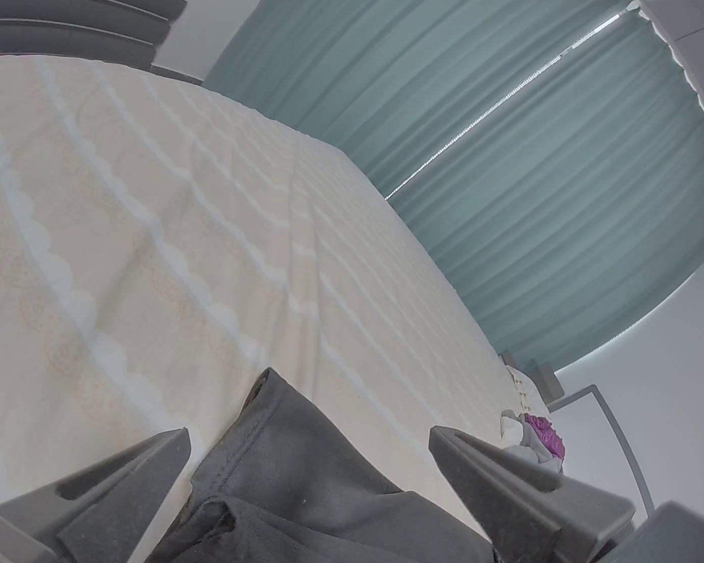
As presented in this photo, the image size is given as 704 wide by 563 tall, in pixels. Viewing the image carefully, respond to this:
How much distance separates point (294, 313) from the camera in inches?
8.91

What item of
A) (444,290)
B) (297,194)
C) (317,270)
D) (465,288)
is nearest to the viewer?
(317,270)

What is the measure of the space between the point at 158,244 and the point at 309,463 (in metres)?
0.179

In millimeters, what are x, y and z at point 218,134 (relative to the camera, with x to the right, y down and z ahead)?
(-192, -228, 337)

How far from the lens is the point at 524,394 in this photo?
1184 mm

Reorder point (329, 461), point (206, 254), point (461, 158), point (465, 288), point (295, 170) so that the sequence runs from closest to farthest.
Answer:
point (329, 461) < point (206, 254) < point (295, 170) < point (461, 158) < point (465, 288)

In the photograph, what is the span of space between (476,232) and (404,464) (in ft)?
4.930

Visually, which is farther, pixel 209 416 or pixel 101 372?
pixel 209 416

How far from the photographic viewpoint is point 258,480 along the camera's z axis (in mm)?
104

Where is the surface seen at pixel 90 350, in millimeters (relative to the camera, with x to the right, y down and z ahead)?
(-125, 31, 85)

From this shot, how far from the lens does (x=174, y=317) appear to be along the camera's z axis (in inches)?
5.33

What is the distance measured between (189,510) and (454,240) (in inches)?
64.38

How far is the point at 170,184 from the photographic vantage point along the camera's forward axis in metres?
0.198

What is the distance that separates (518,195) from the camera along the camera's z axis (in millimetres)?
1359

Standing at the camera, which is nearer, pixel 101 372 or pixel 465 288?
pixel 101 372

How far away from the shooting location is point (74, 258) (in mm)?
98

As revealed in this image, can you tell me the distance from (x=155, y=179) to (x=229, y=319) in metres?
0.148

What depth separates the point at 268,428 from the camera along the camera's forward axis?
12.9cm

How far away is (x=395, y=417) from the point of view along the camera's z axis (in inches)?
10.15

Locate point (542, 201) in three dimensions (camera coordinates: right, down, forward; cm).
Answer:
(109.3, -46.6, 132.7)

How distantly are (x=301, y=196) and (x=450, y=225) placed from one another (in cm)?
128.4

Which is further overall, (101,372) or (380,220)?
(380,220)

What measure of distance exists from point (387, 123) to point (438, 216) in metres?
0.616
